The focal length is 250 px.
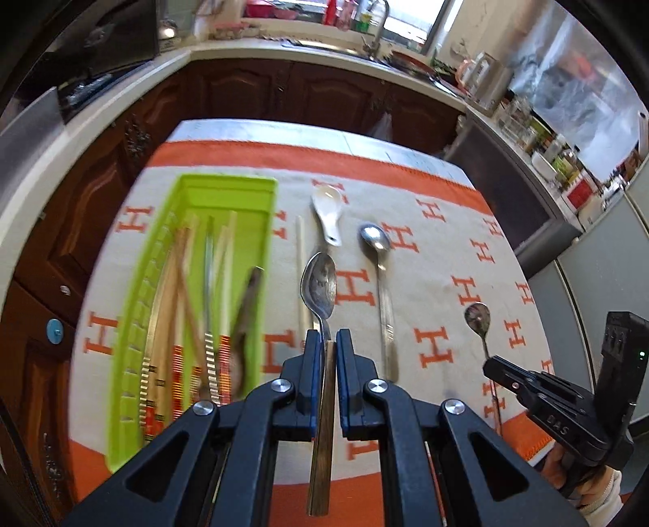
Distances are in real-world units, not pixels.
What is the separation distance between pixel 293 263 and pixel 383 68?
0.861m

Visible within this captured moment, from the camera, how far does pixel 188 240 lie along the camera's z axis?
239 millimetres

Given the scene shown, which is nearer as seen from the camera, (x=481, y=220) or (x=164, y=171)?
(x=164, y=171)

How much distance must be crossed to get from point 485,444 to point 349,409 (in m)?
0.045

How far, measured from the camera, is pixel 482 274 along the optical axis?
0.335 metres

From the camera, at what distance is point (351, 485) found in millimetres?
160

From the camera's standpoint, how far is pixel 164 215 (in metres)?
0.210

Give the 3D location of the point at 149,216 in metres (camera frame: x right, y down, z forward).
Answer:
(-0.215, -0.072, 0.248)

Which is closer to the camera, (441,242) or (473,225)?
(441,242)

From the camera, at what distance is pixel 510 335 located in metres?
0.287

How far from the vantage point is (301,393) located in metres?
0.075

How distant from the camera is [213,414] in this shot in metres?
0.063

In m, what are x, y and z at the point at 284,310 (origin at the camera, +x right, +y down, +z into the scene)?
(-0.037, 0.034, 0.234)

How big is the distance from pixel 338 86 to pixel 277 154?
0.601m

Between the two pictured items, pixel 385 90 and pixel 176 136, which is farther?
pixel 385 90

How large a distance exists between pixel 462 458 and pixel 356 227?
29.1cm

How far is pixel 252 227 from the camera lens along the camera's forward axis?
27.2 centimetres
